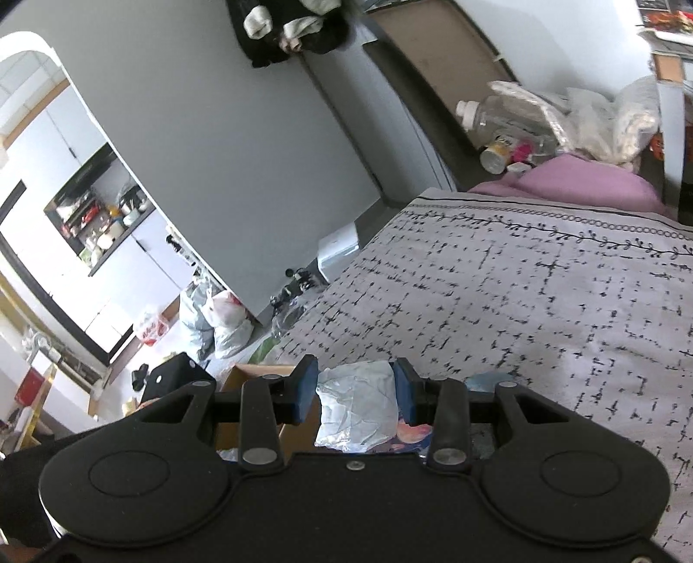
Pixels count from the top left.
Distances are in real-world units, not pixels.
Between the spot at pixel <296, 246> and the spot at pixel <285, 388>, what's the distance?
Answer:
57 inches
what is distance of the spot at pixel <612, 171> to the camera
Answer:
15 inches
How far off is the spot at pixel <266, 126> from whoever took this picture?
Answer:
50 inches
